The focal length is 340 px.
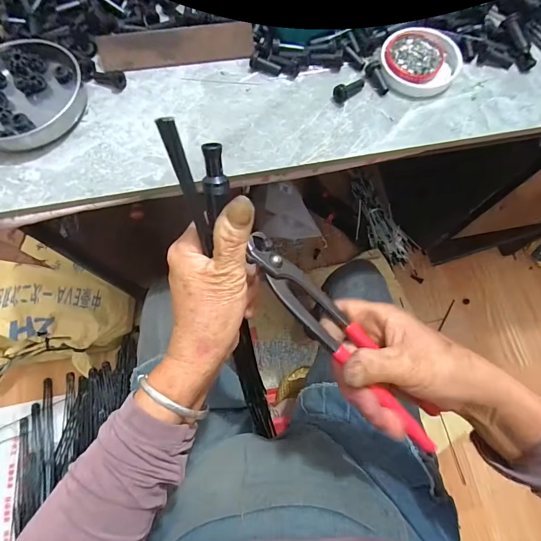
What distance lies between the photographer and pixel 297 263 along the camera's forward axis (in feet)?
3.762

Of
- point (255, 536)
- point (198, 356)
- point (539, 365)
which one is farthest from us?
point (539, 365)

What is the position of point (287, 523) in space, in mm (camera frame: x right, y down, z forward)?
(14, 203, 270)

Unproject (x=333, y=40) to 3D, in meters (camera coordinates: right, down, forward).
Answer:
(0.076, -0.276, 0.404)

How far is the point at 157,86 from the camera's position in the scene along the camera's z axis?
15.94 inches

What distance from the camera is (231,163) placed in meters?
0.366

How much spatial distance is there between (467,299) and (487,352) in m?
0.176

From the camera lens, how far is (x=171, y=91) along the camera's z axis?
403mm

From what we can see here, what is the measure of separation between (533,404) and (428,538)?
19.3 cm

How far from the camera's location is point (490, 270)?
1.151 meters

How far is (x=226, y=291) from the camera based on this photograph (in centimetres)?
23.0

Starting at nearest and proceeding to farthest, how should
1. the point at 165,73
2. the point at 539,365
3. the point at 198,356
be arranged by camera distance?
the point at 198,356, the point at 165,73, the point at 539,365

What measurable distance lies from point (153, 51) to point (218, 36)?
0.266 feet

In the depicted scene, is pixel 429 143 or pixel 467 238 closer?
pixel 429 143

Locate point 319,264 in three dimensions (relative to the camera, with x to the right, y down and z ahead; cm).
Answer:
(17.0, -2.0, 116.8)

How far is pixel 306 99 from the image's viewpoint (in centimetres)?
39.4

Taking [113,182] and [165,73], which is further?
[165,73]

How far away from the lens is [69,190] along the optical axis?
0.359m

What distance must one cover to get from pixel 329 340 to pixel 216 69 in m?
0.359

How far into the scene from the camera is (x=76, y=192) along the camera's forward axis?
35.9cm

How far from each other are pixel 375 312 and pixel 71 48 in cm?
47.2

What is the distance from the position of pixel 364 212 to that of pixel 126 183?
3.069 feet

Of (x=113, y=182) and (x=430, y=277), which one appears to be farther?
(x=430, y=277)
